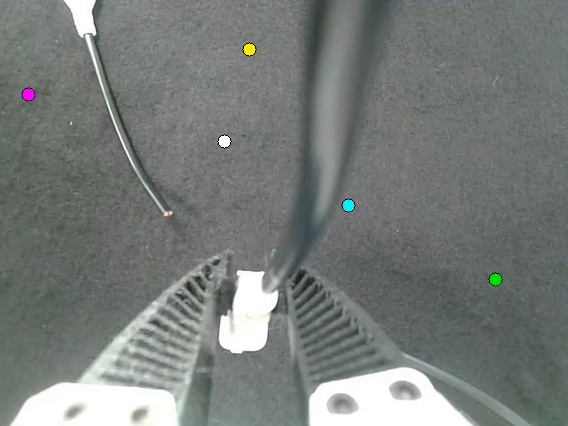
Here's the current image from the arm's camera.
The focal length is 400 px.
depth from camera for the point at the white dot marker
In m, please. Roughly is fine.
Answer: 0.22
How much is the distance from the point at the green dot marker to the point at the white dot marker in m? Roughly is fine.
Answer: 0.16
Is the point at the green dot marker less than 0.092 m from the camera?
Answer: no
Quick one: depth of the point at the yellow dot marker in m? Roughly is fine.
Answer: 0.23
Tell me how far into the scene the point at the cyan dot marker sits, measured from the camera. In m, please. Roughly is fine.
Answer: 0.21
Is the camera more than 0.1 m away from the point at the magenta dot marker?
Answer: yes
